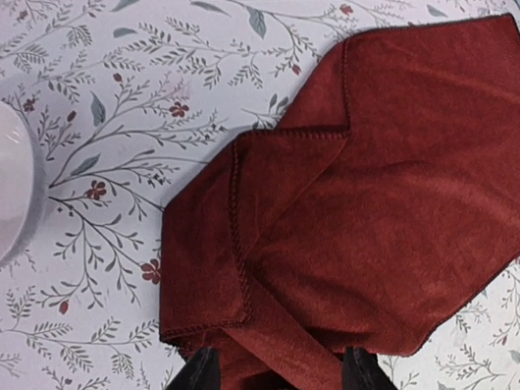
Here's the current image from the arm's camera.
The orange-red cloth @ (343,227) sits 7.0 inches from the gripper's fingertips.
